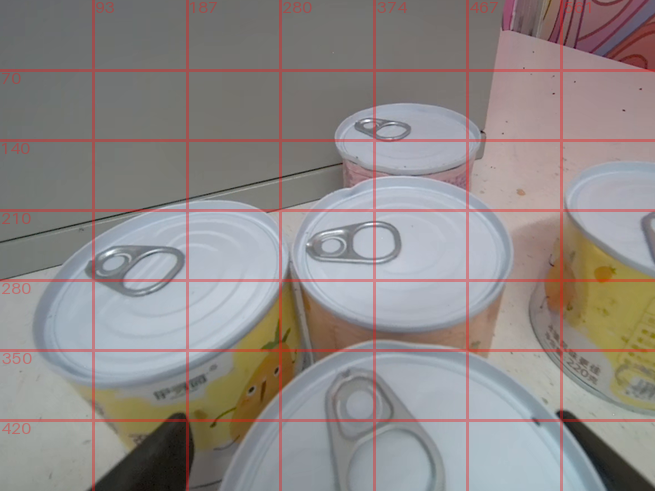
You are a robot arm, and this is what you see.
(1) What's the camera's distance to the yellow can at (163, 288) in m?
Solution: 0.119 m.
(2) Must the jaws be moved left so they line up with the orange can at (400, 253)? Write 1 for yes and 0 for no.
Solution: 0
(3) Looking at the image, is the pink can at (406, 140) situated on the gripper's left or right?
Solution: Right.
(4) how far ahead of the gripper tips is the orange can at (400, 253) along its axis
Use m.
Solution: 0.049 m.
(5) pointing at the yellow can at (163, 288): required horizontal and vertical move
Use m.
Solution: Left by 0.064 m; up by 0.017 m.
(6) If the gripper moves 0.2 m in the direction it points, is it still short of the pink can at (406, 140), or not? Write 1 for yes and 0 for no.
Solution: 0
